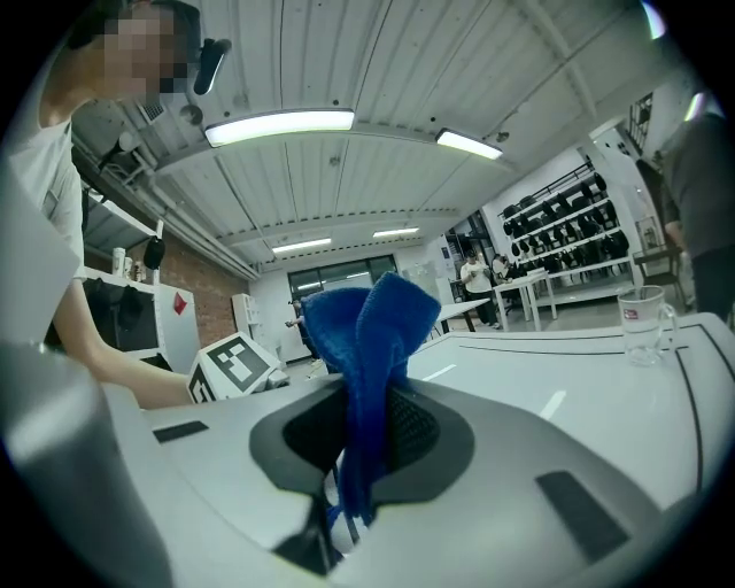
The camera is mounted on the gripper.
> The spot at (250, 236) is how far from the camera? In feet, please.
9.1
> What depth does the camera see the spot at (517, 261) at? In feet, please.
8.6
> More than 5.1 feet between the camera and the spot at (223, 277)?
yes
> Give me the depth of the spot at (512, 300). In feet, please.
10.5
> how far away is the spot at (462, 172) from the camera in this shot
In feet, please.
8.5
